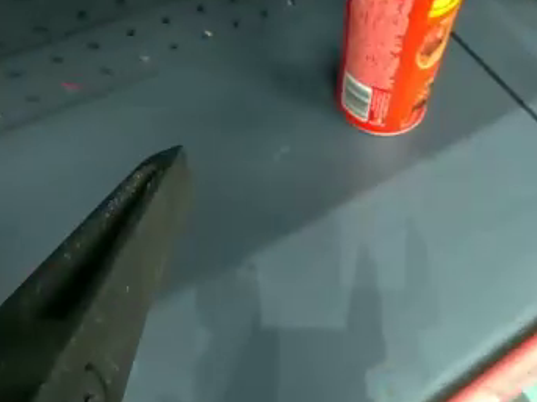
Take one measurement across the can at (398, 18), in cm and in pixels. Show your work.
Real span: about 6.1 cm
Edges: (346, 13), (452, 24)
Span in pixels = sqrt((452 - 346)^2 + (24 - 13)^2) = 107 px
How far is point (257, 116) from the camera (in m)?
0.36
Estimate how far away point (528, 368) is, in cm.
30.1
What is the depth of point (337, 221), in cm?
32.9
